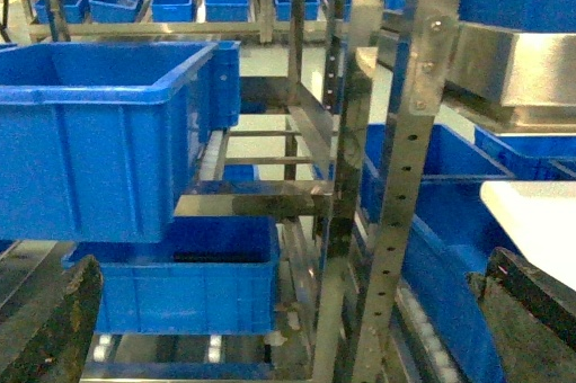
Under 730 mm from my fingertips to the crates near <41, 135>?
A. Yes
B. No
A. Yes
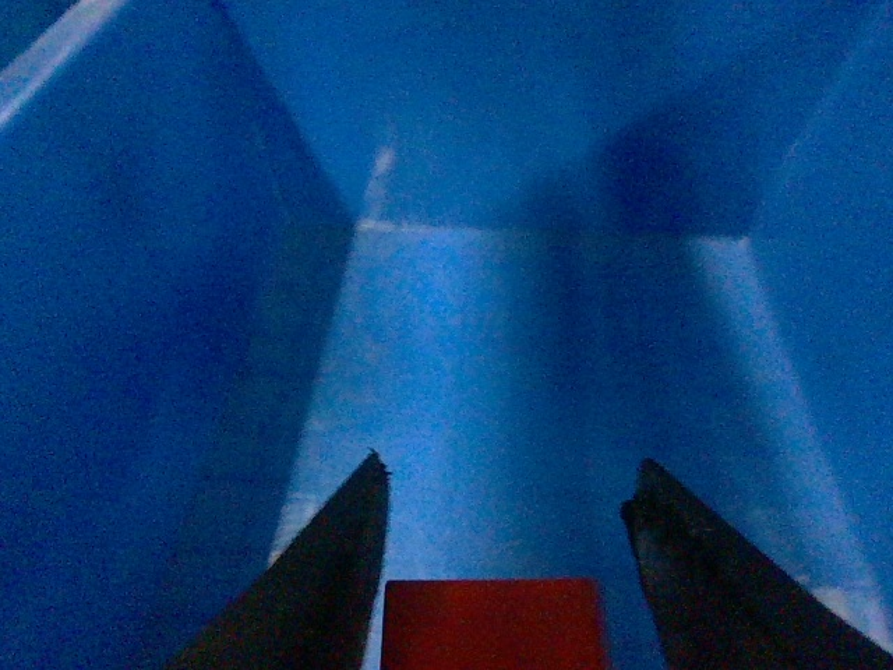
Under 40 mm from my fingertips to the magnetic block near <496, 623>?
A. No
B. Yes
B. Yes
